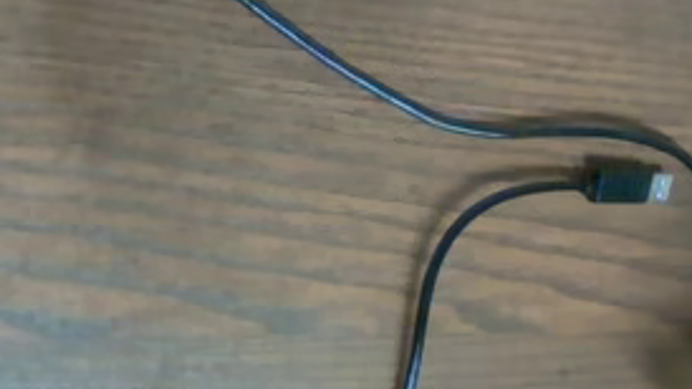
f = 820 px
| distant one of the point at [23, 97], the point at [453, 246] | The point at [453, 246] |
| distant one of the point at [683, 188], the point at [183, 276] | The point at [683, 188] |
| distant one of the point at [147, 119], the point at [554, 258] | The point at [554, 258] |
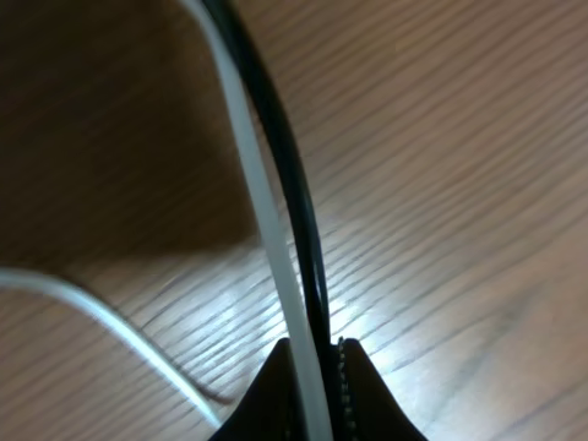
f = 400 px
| distant one of the point at [396, 336], the point at [140, 217] | The point at [396, 336] |
| distant one of the point at [214, 260], the point at [50, 82] | The point at [214, 260] |
| distant one of the point at [382, 212], the point at [12, 259] | The point at [382, 212] |
